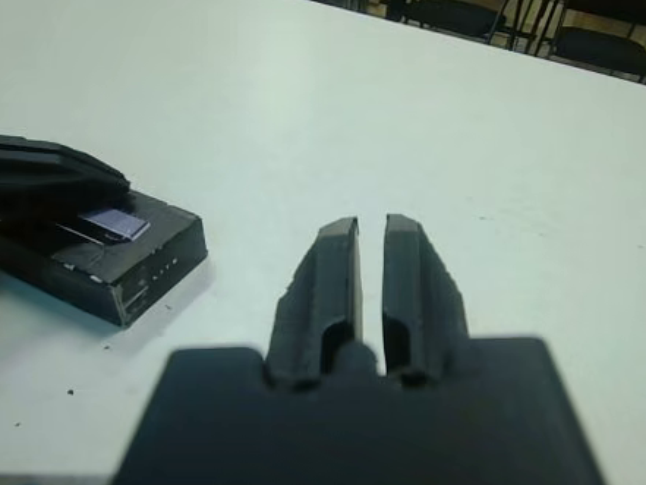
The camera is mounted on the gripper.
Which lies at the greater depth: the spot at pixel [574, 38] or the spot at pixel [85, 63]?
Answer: spot at pixel [574, 38]
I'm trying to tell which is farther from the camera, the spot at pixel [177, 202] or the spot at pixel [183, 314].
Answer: spot at pixel [177, 202]
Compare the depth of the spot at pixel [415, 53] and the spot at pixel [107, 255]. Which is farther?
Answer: spot at pixel [415, 53]
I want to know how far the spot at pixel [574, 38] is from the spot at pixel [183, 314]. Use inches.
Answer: 91.7
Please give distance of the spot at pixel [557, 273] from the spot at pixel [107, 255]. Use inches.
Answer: 9.1
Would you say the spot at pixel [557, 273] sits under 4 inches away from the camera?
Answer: no
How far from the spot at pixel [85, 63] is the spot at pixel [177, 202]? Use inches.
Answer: 9.6
